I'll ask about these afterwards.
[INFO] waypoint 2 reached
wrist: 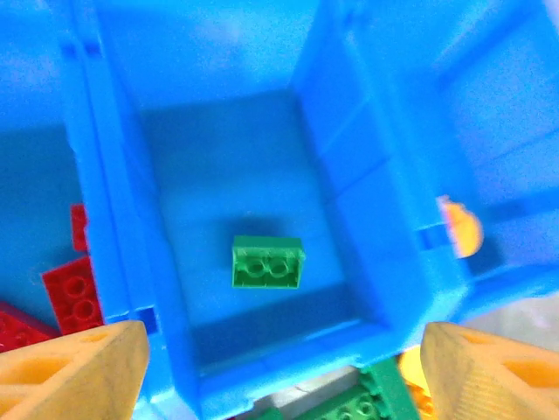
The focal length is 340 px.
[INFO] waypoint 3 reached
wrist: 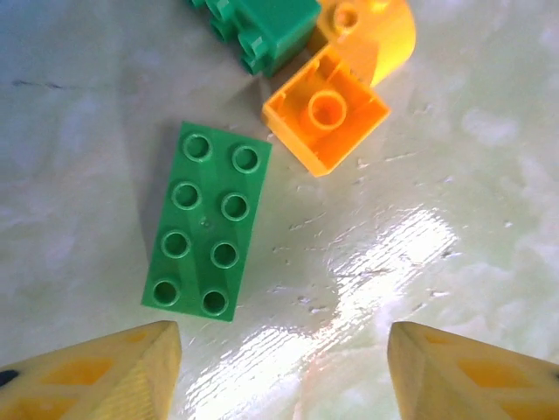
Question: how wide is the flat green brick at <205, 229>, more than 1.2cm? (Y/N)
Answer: Y.

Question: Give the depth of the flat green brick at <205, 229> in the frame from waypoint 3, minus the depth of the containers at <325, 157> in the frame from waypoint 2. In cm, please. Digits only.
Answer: -15.3

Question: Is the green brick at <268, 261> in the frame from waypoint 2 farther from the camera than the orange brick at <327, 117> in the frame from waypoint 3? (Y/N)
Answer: Y.

